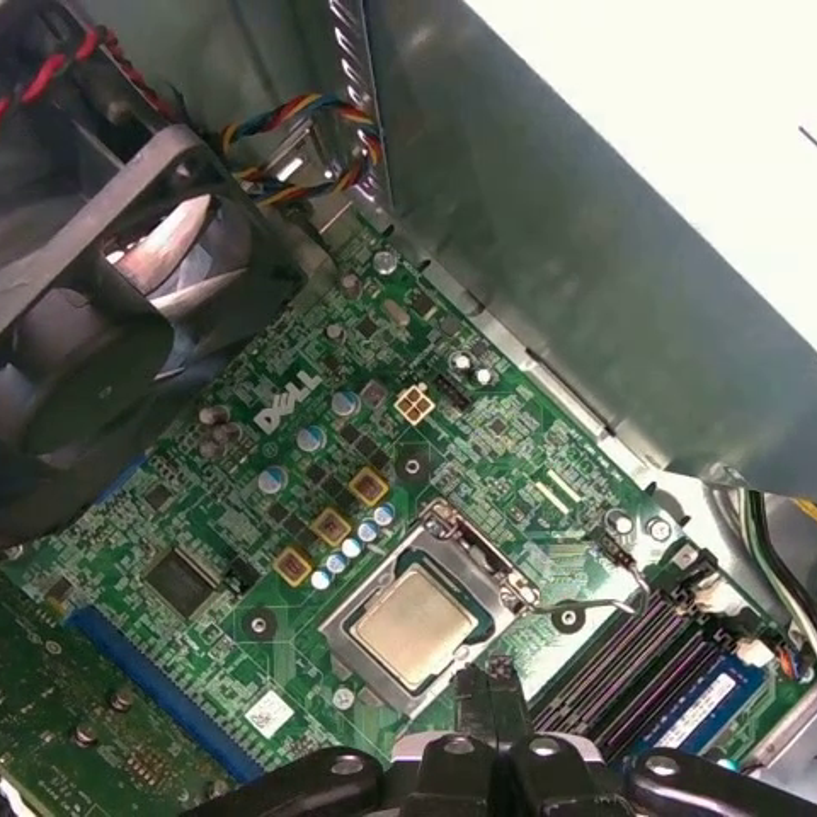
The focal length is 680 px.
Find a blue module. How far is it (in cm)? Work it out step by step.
Pixel: (719, 697)
Endpoints: (682, 696), (718, 732)
Span in pixels = sqrt((718 - 682)^2 + (732 - 696)^2) = 51 px
Physical span ≈ 1.7 cm
Distance from the camera = focal length * physical span / span in pixels = 680 * 1.7 / 51 = 22.7 cm
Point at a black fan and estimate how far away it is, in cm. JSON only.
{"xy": [82, 324], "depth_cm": 11.8}
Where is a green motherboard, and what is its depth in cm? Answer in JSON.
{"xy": [373, 407], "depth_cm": 23.2}
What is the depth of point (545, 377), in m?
0.24
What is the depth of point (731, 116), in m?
0.09
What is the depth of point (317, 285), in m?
0.23
